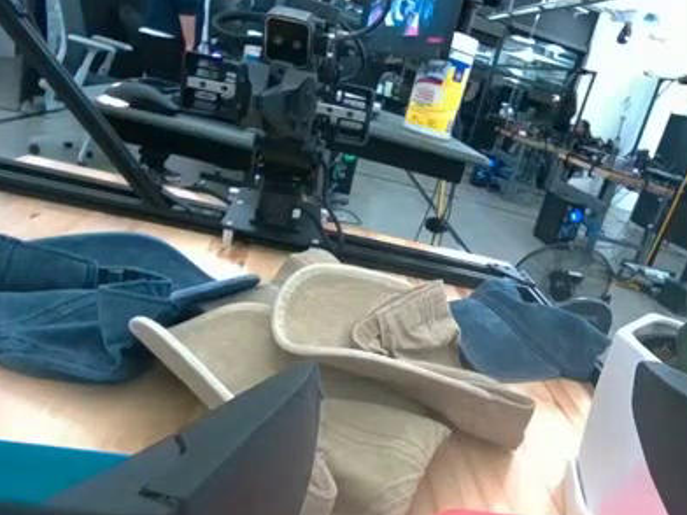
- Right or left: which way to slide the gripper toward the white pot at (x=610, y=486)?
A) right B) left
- A
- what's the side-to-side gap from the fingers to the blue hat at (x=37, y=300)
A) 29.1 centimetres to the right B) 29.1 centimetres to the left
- B
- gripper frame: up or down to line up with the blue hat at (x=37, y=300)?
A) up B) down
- B
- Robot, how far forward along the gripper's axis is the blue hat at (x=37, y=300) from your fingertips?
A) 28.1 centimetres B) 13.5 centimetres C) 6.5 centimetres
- A
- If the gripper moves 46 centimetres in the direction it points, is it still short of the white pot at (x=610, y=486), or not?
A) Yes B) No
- B
